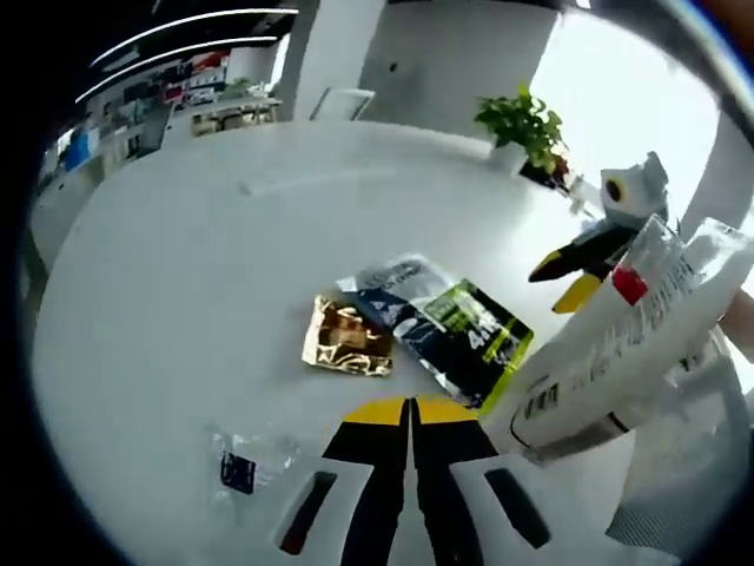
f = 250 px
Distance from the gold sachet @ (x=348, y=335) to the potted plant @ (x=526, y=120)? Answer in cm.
91.8
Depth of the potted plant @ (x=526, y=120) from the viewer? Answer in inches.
25.5
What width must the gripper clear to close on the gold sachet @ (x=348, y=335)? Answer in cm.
6.3
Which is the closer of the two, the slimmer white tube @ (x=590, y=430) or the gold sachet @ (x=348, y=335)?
slimmer white tube
